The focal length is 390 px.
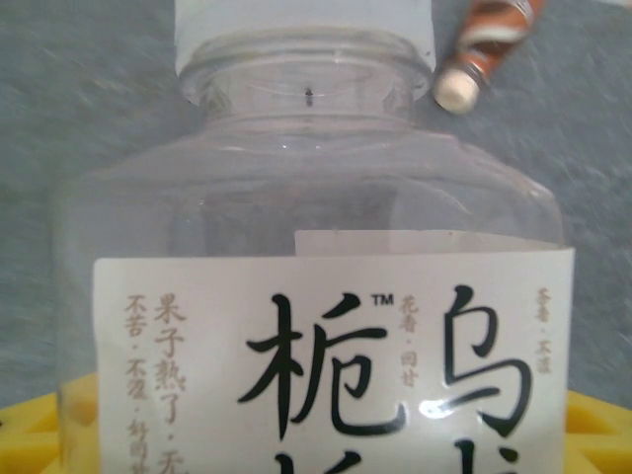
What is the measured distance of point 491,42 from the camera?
13.01 inches

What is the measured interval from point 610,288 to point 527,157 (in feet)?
0.429

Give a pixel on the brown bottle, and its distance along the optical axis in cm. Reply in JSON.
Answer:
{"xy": [494, 30], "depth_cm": 32.9}

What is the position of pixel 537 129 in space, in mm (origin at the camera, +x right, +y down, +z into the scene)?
(213, -102, 362)

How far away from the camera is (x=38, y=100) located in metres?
0.304

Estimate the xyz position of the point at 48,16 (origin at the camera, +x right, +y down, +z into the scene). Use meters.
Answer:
(-0.223, -0.189, 0.328)

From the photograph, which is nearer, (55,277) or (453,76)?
(55,277)

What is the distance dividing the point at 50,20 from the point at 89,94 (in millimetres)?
82

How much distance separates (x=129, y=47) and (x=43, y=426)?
34.7cm

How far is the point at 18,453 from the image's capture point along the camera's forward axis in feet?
0.181

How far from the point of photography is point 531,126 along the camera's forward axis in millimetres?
362

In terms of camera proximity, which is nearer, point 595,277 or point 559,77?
point 595,277

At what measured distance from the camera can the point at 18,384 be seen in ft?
0.800

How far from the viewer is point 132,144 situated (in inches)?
11.93

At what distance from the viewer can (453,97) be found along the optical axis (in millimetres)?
331

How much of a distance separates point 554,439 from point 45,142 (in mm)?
352

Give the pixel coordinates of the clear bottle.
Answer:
[316, 197]

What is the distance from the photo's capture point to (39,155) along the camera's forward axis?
0.290 meters
